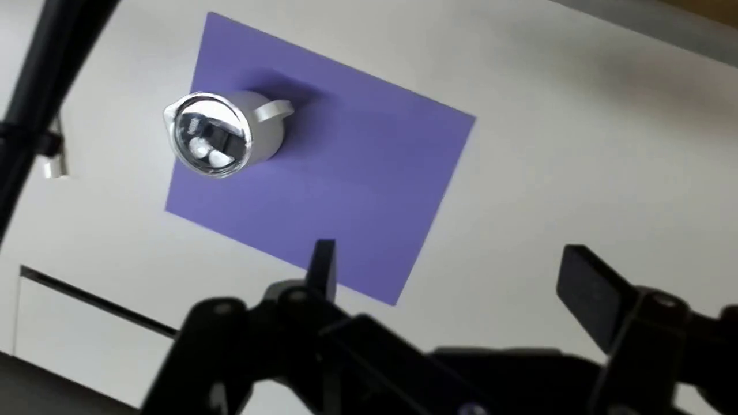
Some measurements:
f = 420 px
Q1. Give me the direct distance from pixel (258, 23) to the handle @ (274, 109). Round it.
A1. About 0.13 meters.

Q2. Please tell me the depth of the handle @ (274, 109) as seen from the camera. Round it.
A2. About 0.42 meters.

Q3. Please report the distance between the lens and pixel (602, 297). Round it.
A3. About 0.13 meters.

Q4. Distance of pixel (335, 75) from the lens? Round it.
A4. About 0.48 meters.

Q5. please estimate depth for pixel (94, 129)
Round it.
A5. About 0.54 meters.

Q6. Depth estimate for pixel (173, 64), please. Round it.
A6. About 0.50 meters.

